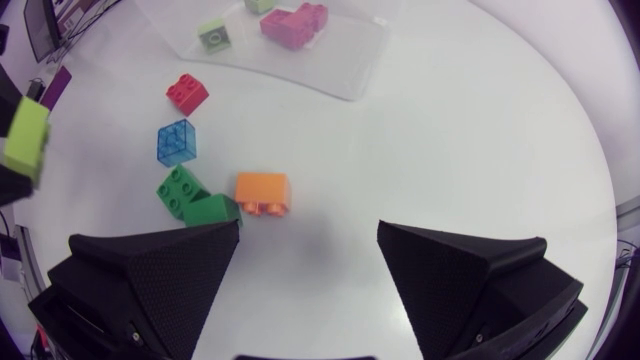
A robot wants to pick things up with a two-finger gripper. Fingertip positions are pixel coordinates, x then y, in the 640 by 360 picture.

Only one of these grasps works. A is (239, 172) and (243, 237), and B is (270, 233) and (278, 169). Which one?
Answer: B

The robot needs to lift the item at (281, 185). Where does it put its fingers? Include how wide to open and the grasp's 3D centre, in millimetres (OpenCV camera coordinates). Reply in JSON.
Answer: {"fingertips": [[268, 251], [275, 153]], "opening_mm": 72, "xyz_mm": [-28, 22, 158]}

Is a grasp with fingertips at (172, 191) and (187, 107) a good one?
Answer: No

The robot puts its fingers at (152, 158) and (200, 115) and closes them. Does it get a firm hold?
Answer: Yes

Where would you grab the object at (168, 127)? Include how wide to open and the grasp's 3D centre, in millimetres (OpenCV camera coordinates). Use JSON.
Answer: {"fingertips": [[150, 164], [212, 135]], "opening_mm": 70, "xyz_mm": [-116, -16, 177]}

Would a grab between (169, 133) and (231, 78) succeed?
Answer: No

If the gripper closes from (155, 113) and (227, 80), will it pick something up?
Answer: Yes

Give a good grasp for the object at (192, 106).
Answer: [[162, 120], [216, 75]]

